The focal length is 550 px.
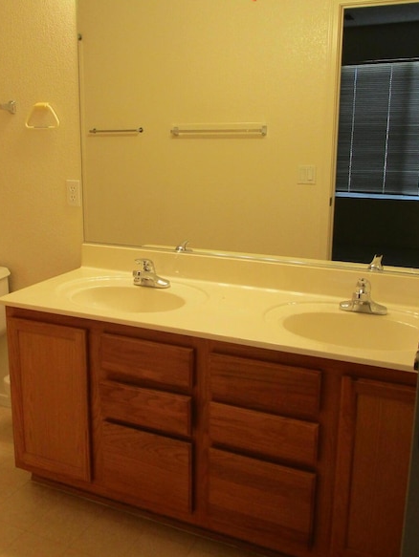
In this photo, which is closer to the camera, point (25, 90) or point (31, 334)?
point (31, 334)

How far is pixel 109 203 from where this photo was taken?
240 cm

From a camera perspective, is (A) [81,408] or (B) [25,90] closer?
(A) [81,408]

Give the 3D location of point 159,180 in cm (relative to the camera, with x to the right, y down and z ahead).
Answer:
(-21, -42, 229)

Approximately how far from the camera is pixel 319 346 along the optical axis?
1.62 meters

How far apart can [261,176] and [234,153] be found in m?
0.14

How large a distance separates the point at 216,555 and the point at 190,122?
1.59 metres

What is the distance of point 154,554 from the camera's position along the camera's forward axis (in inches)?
76.2

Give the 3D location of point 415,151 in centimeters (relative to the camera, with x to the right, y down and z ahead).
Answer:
(69, -43, 188)

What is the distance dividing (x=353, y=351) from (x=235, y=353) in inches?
13.7

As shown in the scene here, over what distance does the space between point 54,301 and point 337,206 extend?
1094mm

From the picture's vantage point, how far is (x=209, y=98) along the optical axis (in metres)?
2.13

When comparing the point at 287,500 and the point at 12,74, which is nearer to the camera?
the point at 287,500

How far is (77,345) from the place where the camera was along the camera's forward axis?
1.96m

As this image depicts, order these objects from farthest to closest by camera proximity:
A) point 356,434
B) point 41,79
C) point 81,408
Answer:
1. point 41,79
2. point 81,408
3. point 356,434

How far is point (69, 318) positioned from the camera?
6.42 ft

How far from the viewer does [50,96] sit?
7.85ft

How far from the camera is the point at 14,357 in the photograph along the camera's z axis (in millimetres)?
2094

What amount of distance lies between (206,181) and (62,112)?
754mm

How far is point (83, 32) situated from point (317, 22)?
99cm

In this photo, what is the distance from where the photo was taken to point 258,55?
6.63ft

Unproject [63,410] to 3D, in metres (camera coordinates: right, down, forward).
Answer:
(-0.55, 0.49, 2.05)

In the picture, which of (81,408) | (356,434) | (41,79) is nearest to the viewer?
(356,434)
